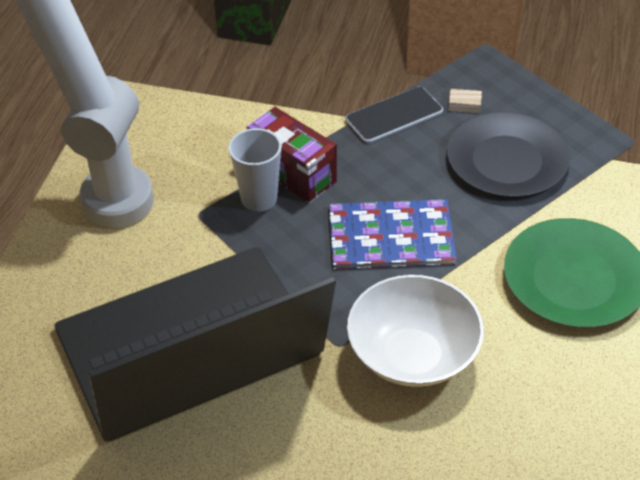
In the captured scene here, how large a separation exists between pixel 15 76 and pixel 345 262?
1925 millimetres

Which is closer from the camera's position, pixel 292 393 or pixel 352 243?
pixel 292 393

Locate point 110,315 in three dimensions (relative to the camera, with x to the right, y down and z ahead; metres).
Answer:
(-0.291, 0.105, 1.623)

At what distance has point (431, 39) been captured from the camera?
10.449ft

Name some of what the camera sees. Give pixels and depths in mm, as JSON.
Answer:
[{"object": "plate", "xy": [508, 153], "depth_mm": 1839}, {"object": "phone", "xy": [393, 114], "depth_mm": 1898}]

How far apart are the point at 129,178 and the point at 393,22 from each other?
73.86 inches

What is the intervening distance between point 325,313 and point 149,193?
414 mm

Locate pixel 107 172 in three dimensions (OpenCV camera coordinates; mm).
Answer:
(-308, -98, 1694)

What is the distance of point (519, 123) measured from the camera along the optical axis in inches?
73.68

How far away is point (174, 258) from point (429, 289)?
380 millimetres

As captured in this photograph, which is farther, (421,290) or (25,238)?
(25,238)

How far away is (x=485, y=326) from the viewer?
1.617 meters

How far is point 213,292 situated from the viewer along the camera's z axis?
164.8cm

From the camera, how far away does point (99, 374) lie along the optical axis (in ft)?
4.365

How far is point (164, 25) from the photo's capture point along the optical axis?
11.345 feet

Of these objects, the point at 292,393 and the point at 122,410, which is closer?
the point at 122,410

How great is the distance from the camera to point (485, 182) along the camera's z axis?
70.34 inches

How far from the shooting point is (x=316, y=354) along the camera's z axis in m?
1.579
